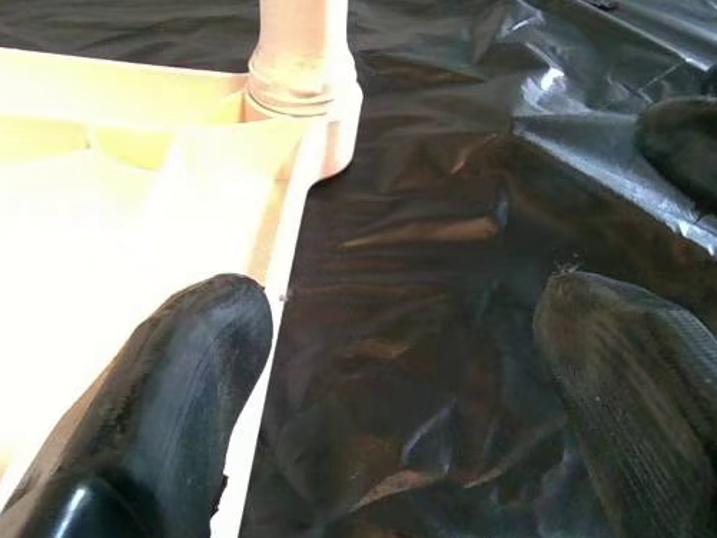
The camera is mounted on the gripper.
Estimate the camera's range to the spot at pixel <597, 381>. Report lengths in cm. 7.9 cm.
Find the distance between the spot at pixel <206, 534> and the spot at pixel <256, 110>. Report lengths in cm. 21.7 cm.
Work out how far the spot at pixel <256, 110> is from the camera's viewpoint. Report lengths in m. 0.261 m.
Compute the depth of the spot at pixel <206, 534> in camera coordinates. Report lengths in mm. 72 mm.
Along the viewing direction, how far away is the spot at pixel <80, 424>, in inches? 2.4 in.
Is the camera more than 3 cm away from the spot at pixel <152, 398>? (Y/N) Y.
